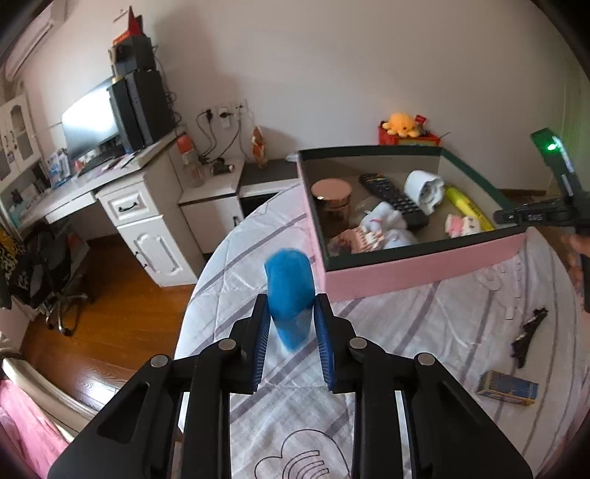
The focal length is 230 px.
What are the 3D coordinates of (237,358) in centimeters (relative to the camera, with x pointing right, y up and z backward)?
(-1.8, -4.1, -7.1)

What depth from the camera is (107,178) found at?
672 millimetres

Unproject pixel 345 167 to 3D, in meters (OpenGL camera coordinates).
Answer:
(0.093, 0.123, -0.352)

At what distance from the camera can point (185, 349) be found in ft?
0.583

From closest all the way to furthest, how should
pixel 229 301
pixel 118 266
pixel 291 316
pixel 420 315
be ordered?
pixel 291 316, pixel 420 315, pixel 229 301, pixel 118 266

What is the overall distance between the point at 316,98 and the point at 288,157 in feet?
1.221

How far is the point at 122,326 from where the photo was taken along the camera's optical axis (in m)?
0.971

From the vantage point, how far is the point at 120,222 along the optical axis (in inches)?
32.27

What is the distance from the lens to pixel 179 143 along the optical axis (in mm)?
869

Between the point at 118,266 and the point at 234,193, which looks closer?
the point at 234,193

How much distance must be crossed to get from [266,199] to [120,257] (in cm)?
131.5

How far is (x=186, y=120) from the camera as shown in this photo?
1.043 metres

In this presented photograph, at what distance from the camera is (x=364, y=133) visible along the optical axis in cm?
116.7

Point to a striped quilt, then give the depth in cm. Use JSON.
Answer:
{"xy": [424, 332], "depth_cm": 16.3}

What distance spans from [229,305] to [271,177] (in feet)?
3.122

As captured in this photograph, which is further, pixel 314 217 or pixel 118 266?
pixel 118 266

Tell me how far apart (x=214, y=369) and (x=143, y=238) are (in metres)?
1.063

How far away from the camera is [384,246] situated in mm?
190

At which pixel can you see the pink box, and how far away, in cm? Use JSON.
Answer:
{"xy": [424, 269], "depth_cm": 18.2}
